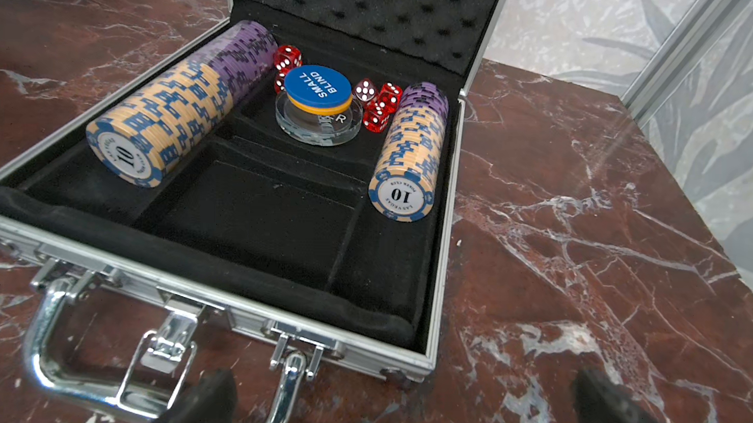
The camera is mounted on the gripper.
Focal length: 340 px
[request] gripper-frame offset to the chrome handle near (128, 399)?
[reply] 10.3 cm left, 3.6 cm down, 1.9 cm forward
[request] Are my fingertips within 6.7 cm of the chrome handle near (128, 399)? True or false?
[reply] False
